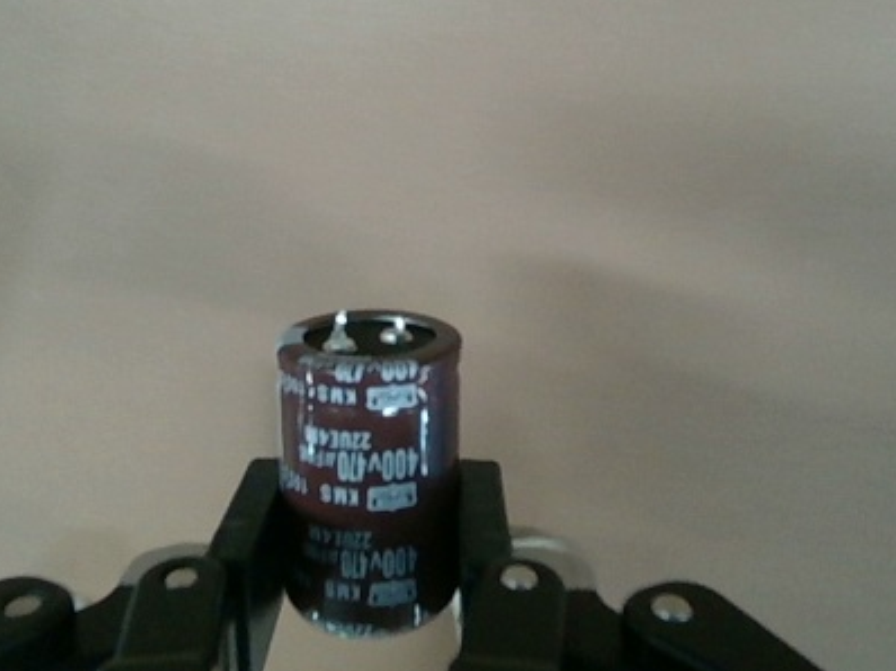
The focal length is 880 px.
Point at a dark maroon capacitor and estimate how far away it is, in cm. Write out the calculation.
Pixel: (370, 437)
Opposite edges: (369, 309), (369, 633)
Size in pixels = 633 − 309 = 324 px
Real size ≈ 5.5 cm
Distance from the camera = focal length × real size ÷ size in pixels = 880 × 5.5 ÷ 324 = 14.9 cm
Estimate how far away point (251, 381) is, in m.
0.284
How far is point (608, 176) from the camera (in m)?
0.252
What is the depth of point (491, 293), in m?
0.264
